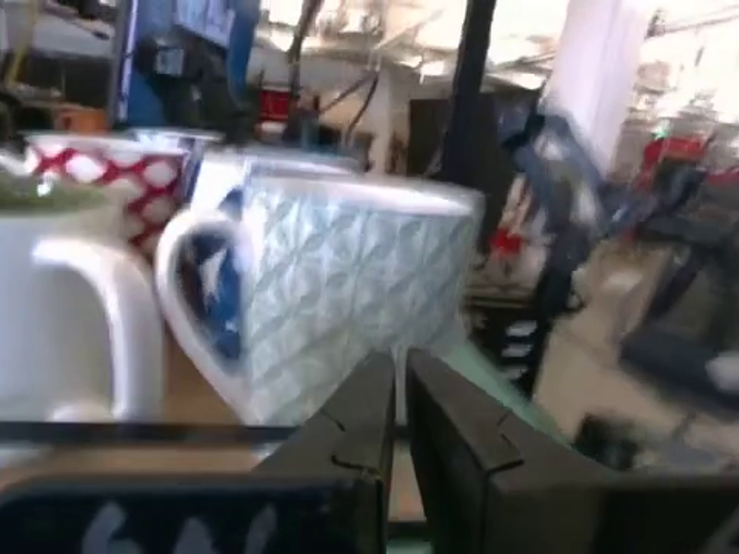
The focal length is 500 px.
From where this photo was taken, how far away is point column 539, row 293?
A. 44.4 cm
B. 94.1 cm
B.
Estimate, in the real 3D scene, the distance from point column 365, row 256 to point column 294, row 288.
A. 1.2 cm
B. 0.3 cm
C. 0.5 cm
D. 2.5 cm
D.
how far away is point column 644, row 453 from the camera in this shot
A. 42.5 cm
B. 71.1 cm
A.
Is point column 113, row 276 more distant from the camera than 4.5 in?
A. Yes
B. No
A.
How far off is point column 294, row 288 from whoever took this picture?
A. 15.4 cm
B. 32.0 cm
A.
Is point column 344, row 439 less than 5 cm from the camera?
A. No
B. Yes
A.
